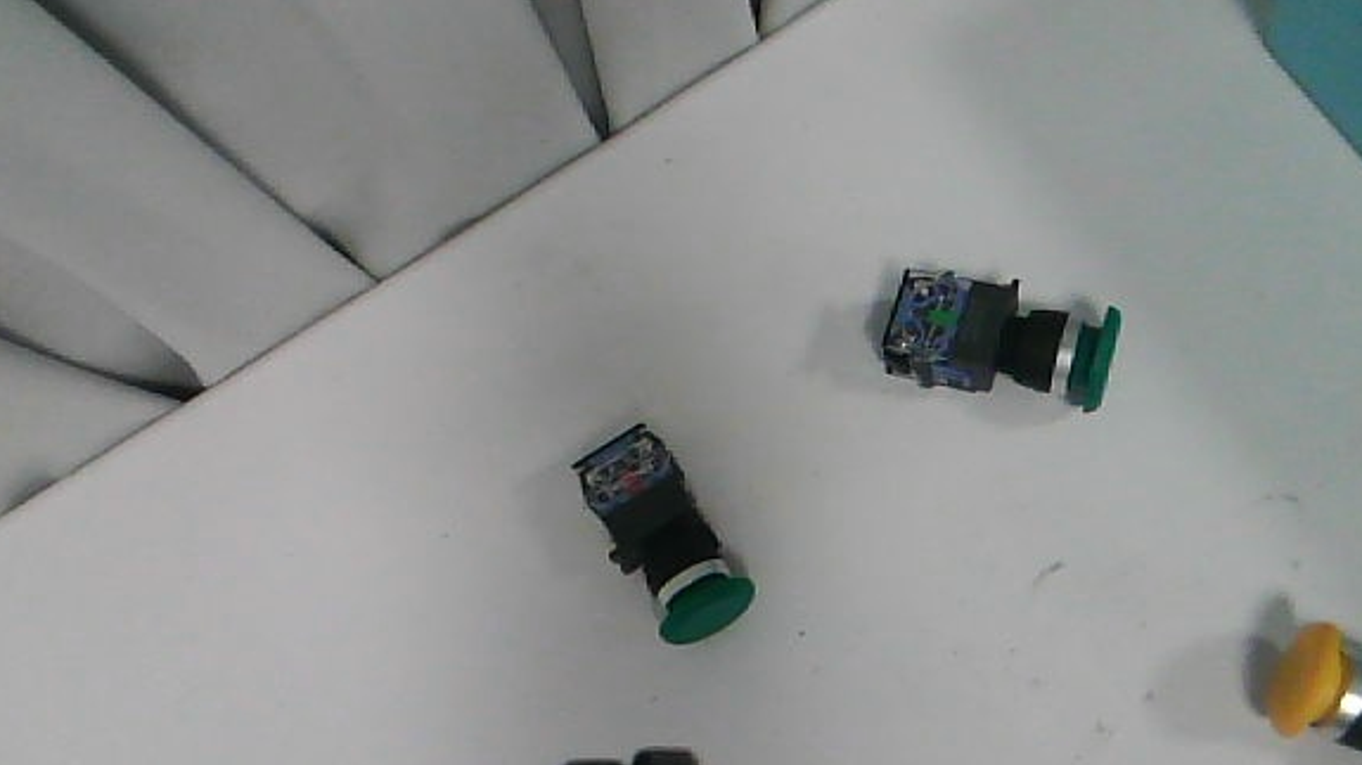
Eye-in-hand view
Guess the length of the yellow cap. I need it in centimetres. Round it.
roughly 4 cm

